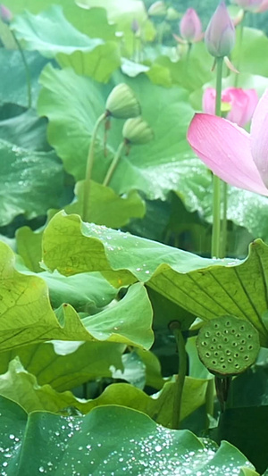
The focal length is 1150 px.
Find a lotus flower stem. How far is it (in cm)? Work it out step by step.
Pixel: (216, 179)
Edge pixels: (216, 256), (220, 58)
Span in the image = √((220 - 216)² + (256 - 58)²) = 198 px
Actual span ≈ 41.5 cm
Depth = focal length × actual span / span in the image = 1150 × 41.5 / 198 = 241.0 cm
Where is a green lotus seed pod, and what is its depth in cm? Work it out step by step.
Pixel: (228, 346)
Edge pixels: (197, 350), (259, 341)
Span in the image = √((259 - 197)² + (350 - 341)²) = 63 px
Actual span ≈ 10.4 cm
Depth = focal length × actual span / span in the image = 1150 × 10.4 / 63 = 189.8 cm
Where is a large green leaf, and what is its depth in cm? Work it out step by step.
Pixel: (142, 161)
Edge pixels: (40, 95), (208, 177)
Span in the image = √((208 - 40)² + (177 - 95)²) = 187 px
Actual span ≈ 52.5 cm
Depth = focal length × actual span / span in the image = 1150 × 52.5 / 187 = 322.9 cm
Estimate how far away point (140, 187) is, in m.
3.059
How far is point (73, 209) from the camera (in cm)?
285.9
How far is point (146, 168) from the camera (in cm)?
320.6
